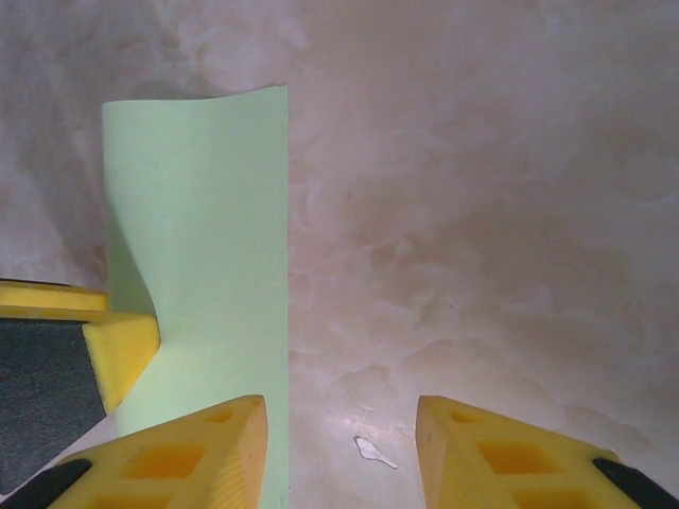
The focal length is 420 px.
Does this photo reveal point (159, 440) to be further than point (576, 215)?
No

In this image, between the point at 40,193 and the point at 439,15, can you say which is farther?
the point at 40,193

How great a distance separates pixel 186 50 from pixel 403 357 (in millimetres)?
155

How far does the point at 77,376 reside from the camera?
0.14 meters

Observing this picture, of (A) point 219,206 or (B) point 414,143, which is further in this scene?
(A) point 219,206

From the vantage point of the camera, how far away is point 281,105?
153 millimetres

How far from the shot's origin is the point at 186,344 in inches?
7.26

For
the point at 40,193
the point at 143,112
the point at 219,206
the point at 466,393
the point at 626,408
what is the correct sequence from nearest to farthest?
the point at 626,408 → the point at 466,393 → the point at 219,206 → the point at 143,112 → the point at 40,193

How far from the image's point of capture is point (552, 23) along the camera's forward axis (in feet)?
0.35

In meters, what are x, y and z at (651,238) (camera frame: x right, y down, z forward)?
(0.074, -0.005, 0.098)

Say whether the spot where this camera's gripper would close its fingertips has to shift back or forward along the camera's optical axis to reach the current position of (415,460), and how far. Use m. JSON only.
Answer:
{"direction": "forward", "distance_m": 0.040}

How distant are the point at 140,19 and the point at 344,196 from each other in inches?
5.54

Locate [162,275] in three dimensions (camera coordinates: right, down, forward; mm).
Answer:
(-81, 7, 192)

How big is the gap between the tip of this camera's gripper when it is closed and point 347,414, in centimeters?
5.6

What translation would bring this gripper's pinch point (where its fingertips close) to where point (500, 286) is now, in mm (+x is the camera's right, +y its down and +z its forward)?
(44, -28, 23)

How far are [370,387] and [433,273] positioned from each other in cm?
4.5

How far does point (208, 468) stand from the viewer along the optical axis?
2.45 inches

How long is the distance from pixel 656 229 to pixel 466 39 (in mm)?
70

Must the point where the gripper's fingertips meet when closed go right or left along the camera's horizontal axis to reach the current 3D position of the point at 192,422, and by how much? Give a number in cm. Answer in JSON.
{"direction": "left", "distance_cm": 2.8}

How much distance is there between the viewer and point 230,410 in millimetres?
82

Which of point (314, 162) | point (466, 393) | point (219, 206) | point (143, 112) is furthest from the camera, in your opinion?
point (143, 112)

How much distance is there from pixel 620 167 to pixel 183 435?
11.2cm

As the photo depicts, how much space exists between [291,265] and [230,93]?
0.07 m

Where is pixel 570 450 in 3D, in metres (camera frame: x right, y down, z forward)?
(0.037, 0.031, 0.066)

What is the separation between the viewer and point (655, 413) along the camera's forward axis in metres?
0.10

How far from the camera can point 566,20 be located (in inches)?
4.09

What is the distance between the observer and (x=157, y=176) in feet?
0.61
